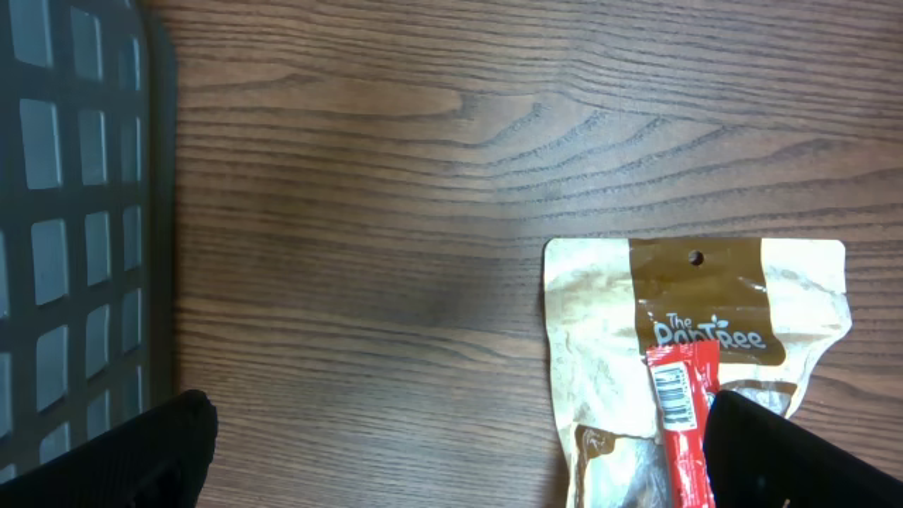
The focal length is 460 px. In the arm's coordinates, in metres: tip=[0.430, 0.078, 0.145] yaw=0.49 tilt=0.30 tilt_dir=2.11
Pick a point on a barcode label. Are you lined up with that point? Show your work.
Barcode label: pixel (669, 374)
Going straight down, the gripper lands at: (453, 272)
Error right in the picture ≈ 0.105 m
Error up in the picture ≈ -0.043 m
Picture right, in the arm's axes = (cos(yaw), sin(yaw)) = (cos(0.49), sin(0.49)) = (0.882, 0.471)
Picture up, in the arm's axes = (-sin(yaw), cos(yaw)) = (-0.471, 0.882)
Move = error right * picture right + error up * picture up = 0.105 * (0.882, 0.471) + (-0.043) * (-0.471, 0.882) = (0.113, 0.012) m
New position = tip + move = (0.430, 0.078) + (0.113, 0.012) = (0.543, 0.090) m
Length of the move = sqrt(0.113^2 + 0.012^2) = 0.114 m
Lined up (within 0.02 m)? 0.114 >= 0.02, so no
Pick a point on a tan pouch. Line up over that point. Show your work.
Tan pouch: pixel (744, 291)
Going straight down, the gripper lands at: (453, 272)
Error right in the picture ≈ 0.152 m
Error up in the picture ≈ -0.006 m
Picture right, in the arm's axes = (cos(yaw), sin(yaw)) = (cos(0.49), sin(0.49)) = (0.882, 0.471)
Picture up, in the arm's axes = (-sin(yaw), cos(yaw)) = (-0.471, 0.882)
Move = error right * picture right + error up * picture up = 0.152 * (0.882, 0.471) + (-0.006) * (-0.471, 0.882) = (0.137, 0.066) m
New position = tip + move = (0.430, 0.078) + (0.137, 0.066) = (0.567, 0.144) m
Length of the move = sqrt(0.137^2 + 0.066^2) = 0.152 m
Lined up before the move (within 0.02 m)? 0.152 >= 0.02, so no
